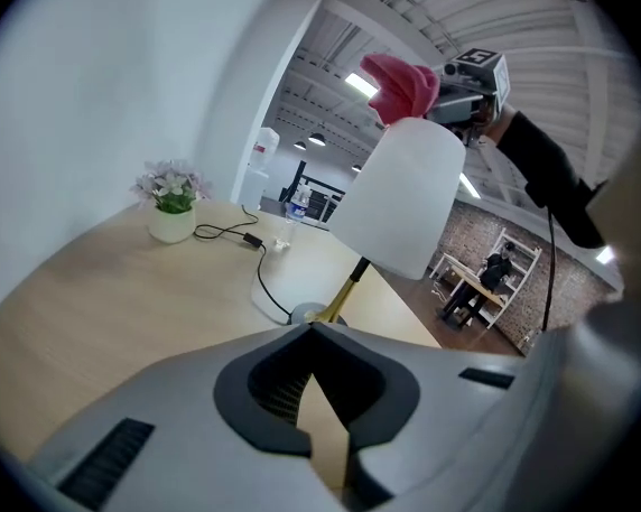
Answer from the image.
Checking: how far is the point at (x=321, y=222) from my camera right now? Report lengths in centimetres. 380.6 centimeters
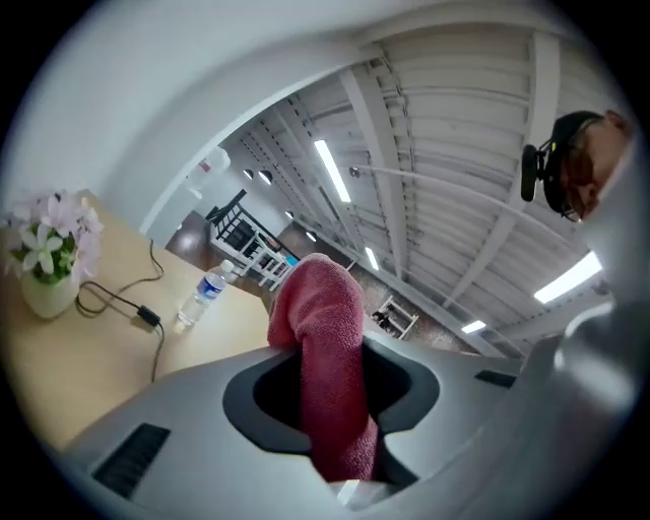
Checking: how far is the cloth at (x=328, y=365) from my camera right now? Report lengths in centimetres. 7.8 centimeters
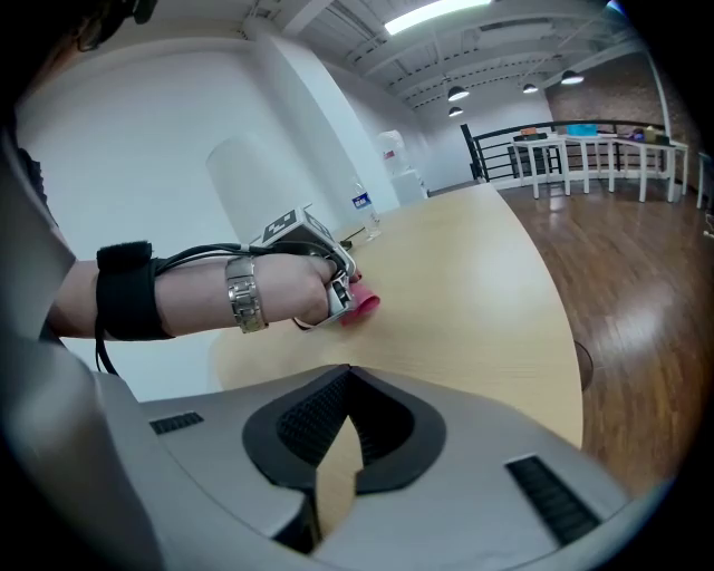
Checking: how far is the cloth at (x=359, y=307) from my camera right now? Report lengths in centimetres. 30.5 centimeters
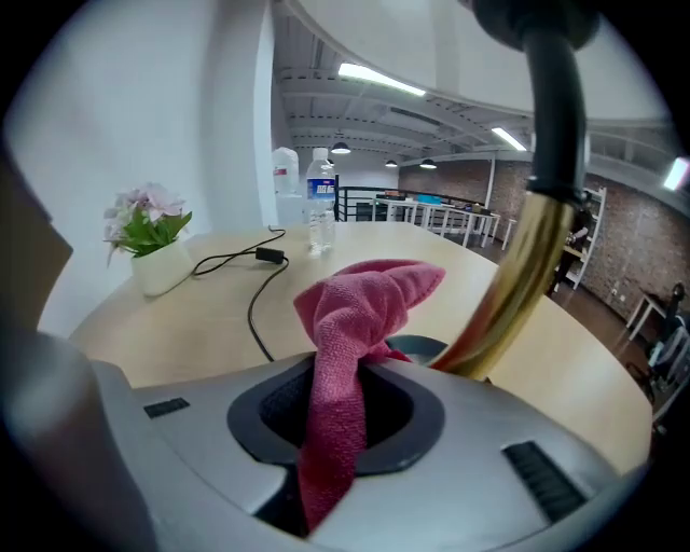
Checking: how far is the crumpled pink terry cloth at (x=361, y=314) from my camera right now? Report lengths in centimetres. 9.2 centimeters
